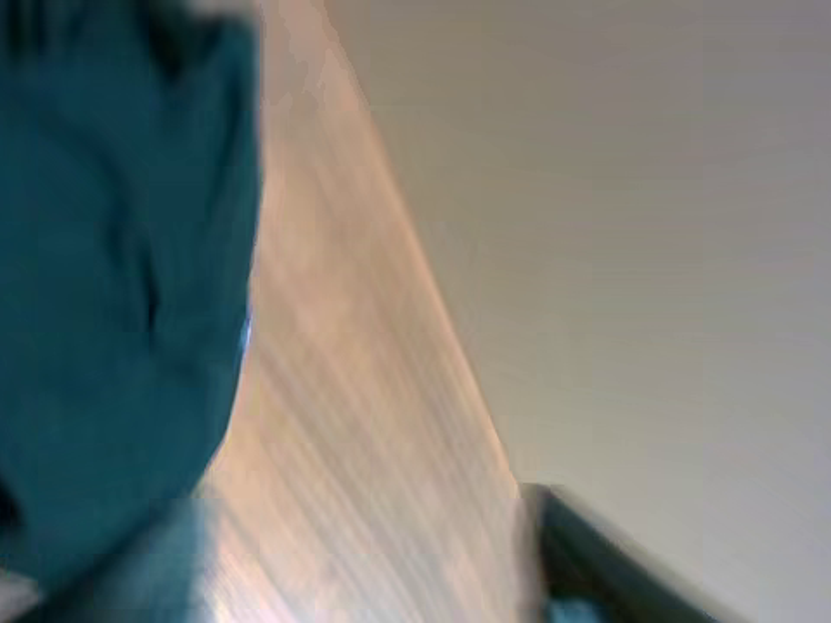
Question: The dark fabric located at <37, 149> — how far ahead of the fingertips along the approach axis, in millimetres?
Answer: 243 millimetres

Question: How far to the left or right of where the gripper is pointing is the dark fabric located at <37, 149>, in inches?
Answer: 7.2 inches to the left

